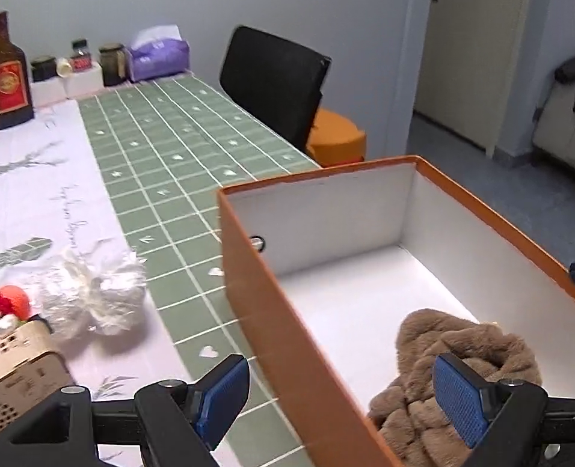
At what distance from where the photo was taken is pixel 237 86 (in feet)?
3.213

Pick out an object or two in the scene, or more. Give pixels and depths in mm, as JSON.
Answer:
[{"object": "crumpled white bag", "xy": [98, 291], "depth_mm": 367}, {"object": "purple tissue pack", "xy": [159, 56], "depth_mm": 1018}, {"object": "box", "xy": [273, 294], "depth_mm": 289}, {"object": "table", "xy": [171, 143], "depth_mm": 729}, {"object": "bottle", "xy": [8, 74], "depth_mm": 774}, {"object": "wooden radio", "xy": [2, 387], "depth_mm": 259}]

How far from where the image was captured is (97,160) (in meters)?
0.682

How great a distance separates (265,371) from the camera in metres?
0.358

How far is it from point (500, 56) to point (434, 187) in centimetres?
225.2

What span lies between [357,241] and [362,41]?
114.3 centimetres

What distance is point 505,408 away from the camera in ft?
0.268

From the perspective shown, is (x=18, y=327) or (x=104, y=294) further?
(x=104, y=294)

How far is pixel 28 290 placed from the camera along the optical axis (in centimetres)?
43.4

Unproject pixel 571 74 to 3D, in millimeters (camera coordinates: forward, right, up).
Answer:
(2024, 1545, 922)

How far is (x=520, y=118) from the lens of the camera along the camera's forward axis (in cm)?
223.4

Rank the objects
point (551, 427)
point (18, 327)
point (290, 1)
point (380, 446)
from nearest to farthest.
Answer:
point (551, 427) → point (380, 446) → point (18, 327) → point (290, 1)

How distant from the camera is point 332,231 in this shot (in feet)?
1.494

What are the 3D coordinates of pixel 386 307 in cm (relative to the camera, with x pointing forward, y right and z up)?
(43.1, 9.7, -7.3)

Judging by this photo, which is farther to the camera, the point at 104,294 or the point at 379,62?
the point at 379,62

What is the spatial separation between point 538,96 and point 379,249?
2.264 m

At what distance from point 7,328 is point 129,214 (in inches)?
10.94

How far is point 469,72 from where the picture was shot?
2.423 metres
